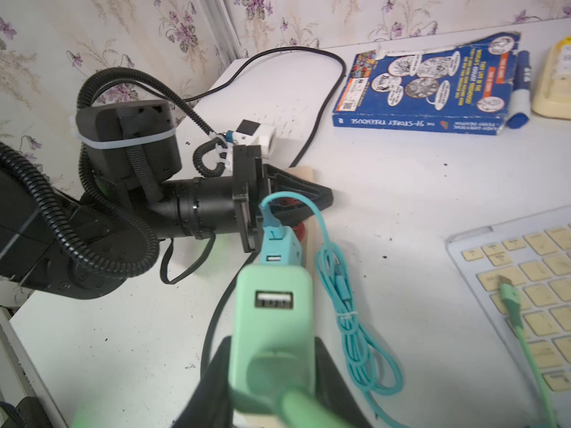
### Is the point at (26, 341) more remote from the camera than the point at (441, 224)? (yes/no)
Yes

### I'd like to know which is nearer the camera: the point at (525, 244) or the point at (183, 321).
The point at (525, 244)

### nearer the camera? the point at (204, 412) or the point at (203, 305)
The point at (204, 412)

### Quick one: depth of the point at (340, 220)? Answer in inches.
11.5 inches

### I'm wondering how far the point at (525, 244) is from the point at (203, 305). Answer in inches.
12.5 inches

